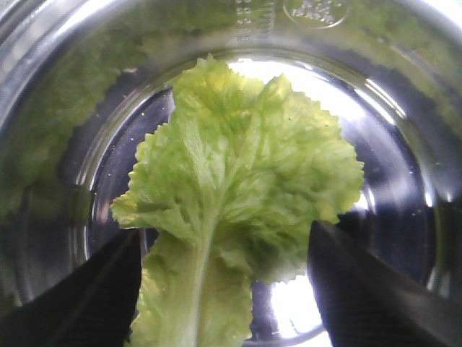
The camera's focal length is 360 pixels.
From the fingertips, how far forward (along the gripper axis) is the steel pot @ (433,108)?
Roughly 3.2 centimetres.
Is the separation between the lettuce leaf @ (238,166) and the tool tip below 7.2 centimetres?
Yes.
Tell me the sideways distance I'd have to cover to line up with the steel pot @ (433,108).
Right by 8.0 centimetres.
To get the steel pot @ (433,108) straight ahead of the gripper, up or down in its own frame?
Up.
